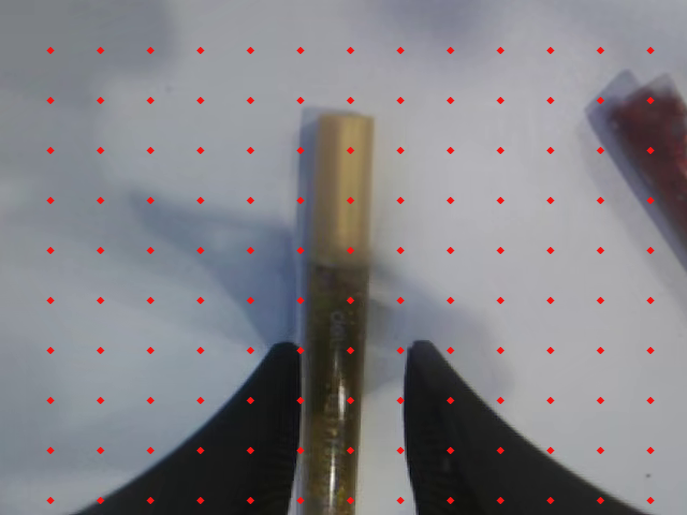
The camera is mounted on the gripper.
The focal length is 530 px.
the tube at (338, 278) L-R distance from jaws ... Left: 0.3 cm
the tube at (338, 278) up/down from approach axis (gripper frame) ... Up: 2.4 cm
